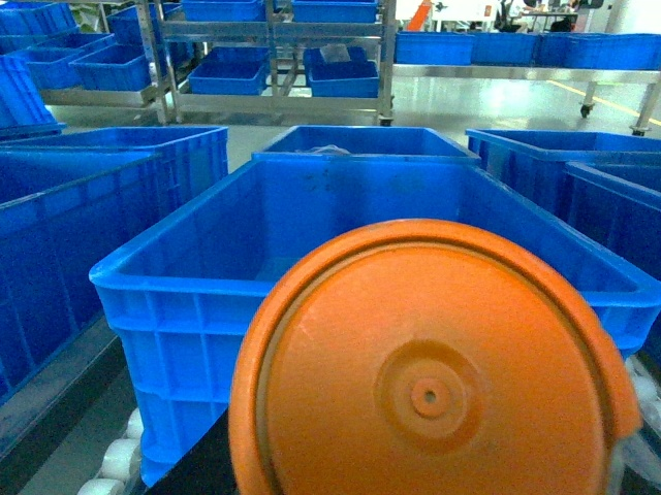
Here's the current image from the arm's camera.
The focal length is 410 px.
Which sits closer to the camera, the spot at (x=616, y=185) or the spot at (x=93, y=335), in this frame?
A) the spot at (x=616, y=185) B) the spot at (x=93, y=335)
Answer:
B
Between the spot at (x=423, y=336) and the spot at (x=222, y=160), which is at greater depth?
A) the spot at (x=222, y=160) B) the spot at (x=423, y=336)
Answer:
A
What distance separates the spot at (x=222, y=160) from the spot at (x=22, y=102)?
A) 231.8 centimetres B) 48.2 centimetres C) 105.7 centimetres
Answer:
B
